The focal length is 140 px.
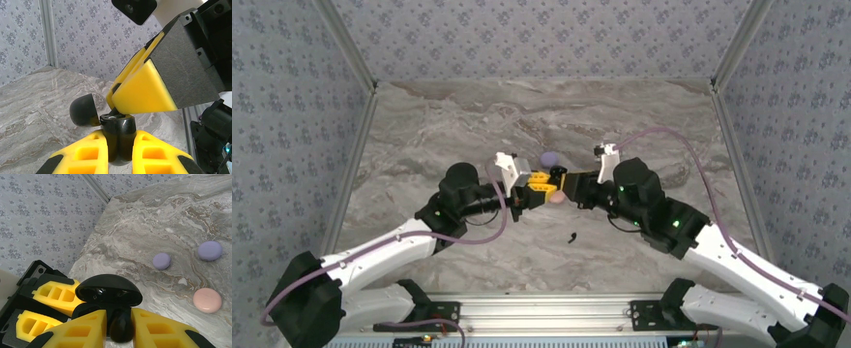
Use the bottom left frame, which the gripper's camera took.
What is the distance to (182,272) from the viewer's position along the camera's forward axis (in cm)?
35.9

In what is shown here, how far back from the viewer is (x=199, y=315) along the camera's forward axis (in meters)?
0.29

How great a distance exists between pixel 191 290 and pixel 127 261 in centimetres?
22.3

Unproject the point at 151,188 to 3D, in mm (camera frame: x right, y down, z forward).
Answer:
(155, -316, 623)

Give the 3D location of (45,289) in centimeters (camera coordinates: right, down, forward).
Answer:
(-6.3, 2.5, 12.9)

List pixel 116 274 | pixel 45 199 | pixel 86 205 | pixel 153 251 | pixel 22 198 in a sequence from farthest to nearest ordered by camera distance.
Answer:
pixel 86 205, pixel 45 199, pixel 22 198, pixel 116 274, pixel 153 251

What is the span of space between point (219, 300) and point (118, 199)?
25.83 inches

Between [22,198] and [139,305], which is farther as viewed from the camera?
[22,198]

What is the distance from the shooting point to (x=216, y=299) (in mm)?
270

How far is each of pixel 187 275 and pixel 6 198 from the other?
0.69 metres

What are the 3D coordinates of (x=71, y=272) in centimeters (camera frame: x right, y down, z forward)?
(-20.9, 5.6, 68.1)

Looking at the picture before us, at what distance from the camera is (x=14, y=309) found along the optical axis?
0.13 metres

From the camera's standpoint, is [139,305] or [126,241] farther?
[126,241]

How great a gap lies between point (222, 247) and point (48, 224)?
26.39 inches

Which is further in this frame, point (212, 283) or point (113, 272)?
point (113, 272)

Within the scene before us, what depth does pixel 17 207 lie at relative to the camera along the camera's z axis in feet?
1.90

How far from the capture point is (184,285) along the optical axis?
0.34 metres

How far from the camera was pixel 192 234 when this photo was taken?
39.1cm

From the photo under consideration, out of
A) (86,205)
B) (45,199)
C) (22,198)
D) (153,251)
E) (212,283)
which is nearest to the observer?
(212,283)

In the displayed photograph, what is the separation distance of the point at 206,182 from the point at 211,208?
0.393ft

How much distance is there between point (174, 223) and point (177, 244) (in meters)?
0.08

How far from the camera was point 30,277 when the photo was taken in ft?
0.50

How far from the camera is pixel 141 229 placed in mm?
532
